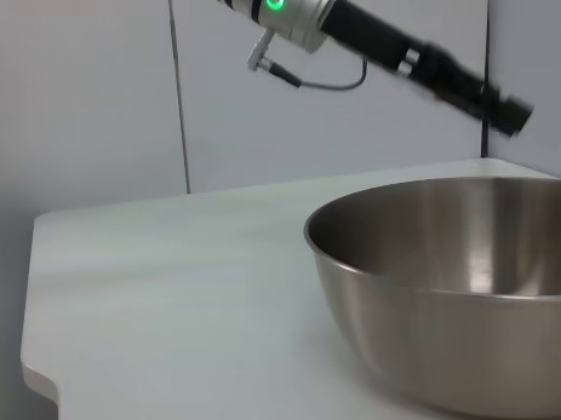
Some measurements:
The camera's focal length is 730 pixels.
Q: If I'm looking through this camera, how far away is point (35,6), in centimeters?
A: 85.7 cm
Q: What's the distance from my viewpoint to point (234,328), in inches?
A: 22.9 in
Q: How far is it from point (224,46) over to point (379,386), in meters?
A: 0.572 m
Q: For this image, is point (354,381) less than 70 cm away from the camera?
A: yep
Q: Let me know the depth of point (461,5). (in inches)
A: 40.2 in
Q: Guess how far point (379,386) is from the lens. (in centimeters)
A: 49.0 cm
